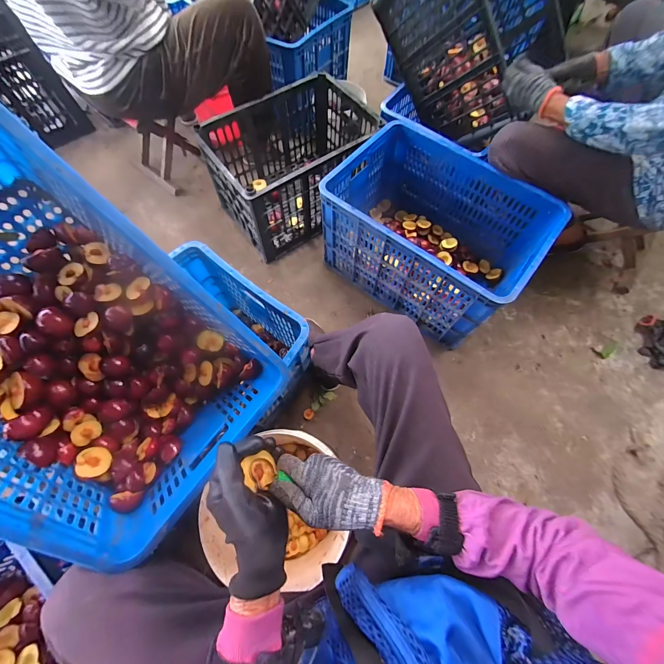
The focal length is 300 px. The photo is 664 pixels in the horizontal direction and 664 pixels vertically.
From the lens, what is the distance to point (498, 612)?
31.2 centimetres

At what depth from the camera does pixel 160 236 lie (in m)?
1.068

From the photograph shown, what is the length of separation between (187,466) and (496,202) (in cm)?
99.5

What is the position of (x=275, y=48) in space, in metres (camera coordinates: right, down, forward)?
(-0.191, -0.950, 1.001)

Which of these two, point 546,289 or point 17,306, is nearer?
point 17,306

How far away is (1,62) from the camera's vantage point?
1.036m

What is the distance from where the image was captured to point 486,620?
0.306 meters

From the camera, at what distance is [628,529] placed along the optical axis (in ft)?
2.361

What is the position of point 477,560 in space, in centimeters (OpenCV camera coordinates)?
(15.0, 23.4, 31.3)

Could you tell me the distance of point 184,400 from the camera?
63.2cm

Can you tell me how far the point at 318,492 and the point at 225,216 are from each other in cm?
104.9

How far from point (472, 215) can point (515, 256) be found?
17.9 centimetres

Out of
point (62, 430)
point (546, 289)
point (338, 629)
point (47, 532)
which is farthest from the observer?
point (546, 289)

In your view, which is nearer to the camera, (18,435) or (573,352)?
(18,435)

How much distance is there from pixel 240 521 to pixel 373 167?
967mm

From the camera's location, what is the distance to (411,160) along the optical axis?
947 mm

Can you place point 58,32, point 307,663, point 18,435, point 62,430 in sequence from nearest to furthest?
point 307,663, point 18,435, point 62,430, point 58,32

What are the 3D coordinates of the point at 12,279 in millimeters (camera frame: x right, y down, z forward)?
(-560, -93, 525)

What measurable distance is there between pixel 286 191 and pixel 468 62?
2.061ft

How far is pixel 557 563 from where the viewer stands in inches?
11.45

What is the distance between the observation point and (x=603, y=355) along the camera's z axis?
903mm

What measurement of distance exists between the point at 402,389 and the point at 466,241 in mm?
785

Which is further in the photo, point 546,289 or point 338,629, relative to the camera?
point 546,289
